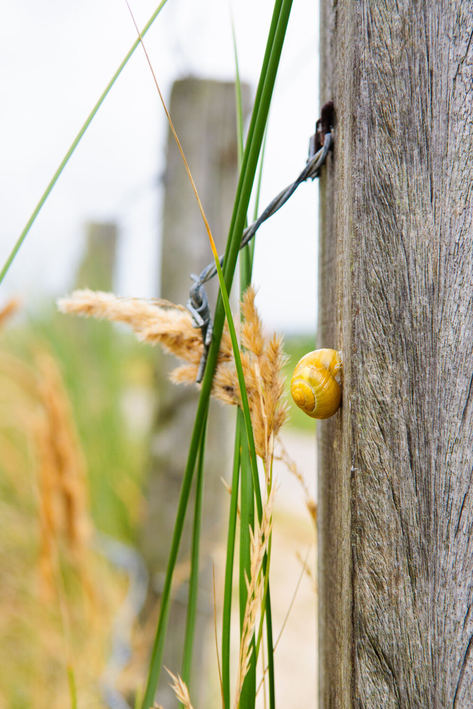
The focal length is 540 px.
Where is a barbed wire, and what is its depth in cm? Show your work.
Location: (211, 269)
Edges: (197, 380), (330, 127)
Apparent size = √((330 - 197)² + (380 - 127)²) = 286 px
Actual size ≈ 8.3 cm
Depth = focal length · actual size / apparent size = 540 · 8.3 / 286 = 15.7 cm
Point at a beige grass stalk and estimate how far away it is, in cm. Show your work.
Location: (190, 351)
Edges: (75, 292), (285, 405)
Apparent size = √((285 - 75)² + (405 - 292)²) = 238 px
Actual size ≈ 7.1 cm
Depth = focal length · actual size / apparent size = 540 · 7.1 / 238 = 16.1 cm
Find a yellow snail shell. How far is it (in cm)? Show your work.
Location: (318, 383)
Edges: (314, 418), (320, 350)
Apparent size = √((320 - 314)² + (418 - 350)²) = 68 px
Actual size ≈ 1.8 cm
Depth = focal length · actual size / apparent size = 540 · 1.8 / 68 = 14.3 cm
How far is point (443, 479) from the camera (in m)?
0.12
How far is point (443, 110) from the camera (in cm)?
12.3
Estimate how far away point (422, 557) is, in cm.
12.3
